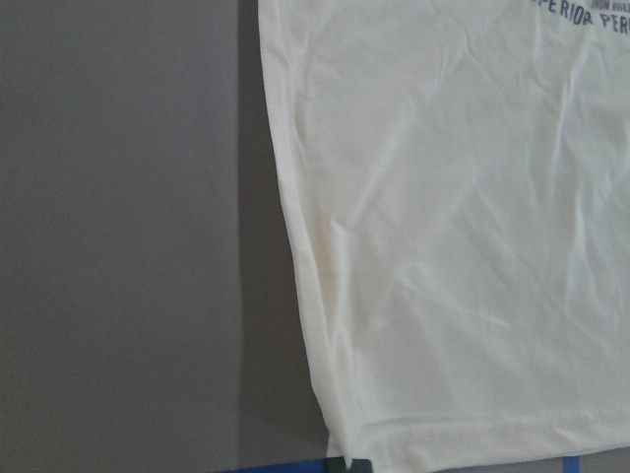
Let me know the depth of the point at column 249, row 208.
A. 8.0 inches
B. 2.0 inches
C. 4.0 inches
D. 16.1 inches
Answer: A
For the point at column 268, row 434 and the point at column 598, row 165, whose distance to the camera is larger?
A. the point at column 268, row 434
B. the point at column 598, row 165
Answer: B
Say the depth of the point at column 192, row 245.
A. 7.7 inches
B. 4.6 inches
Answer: A
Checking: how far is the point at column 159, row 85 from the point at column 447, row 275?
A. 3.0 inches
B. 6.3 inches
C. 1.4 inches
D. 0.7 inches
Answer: B
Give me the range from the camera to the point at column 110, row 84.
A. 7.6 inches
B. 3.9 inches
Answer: A
